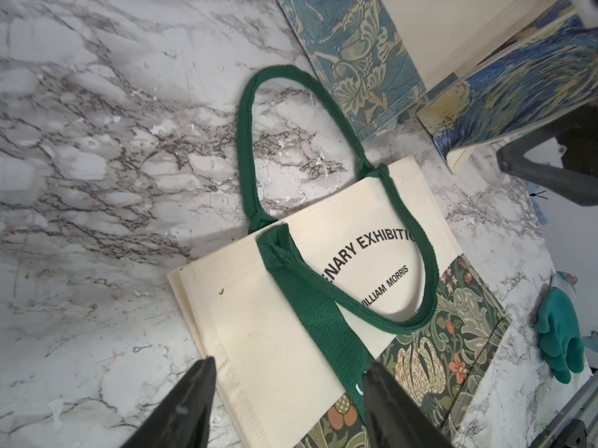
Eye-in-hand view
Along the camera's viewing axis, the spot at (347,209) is 11 inches out.
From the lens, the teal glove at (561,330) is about 18 inches away.
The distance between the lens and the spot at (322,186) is 11 inches.
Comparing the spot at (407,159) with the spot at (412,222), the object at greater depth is the spot at (407,159).
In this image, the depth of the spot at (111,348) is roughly 6 inches.
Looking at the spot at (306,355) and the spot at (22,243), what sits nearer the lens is the spot at (22,243).
